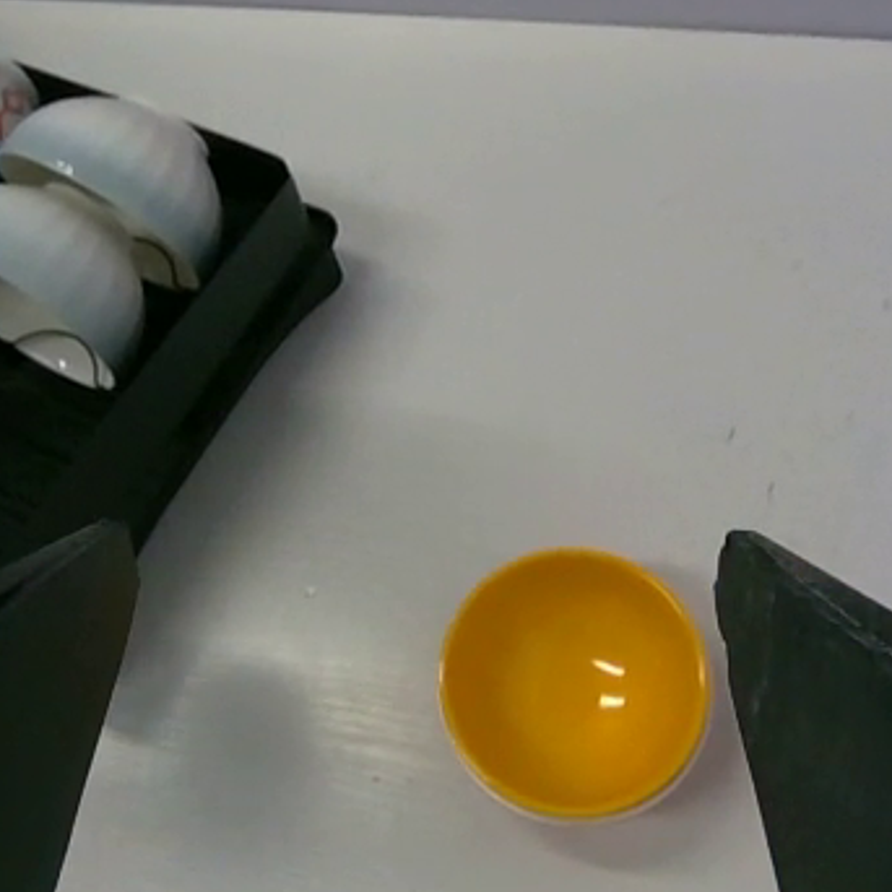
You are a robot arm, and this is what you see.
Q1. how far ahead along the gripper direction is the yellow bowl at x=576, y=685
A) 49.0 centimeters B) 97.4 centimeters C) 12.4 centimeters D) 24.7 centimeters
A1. C

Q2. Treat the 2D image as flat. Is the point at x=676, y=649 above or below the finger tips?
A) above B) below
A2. B

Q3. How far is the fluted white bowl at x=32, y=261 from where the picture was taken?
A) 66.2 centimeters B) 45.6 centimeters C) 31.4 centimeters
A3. B

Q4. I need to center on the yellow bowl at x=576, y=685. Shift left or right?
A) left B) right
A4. B

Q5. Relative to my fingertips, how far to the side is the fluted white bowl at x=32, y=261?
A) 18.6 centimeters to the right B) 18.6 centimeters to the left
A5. B

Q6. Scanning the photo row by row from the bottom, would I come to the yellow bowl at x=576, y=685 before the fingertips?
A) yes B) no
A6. A

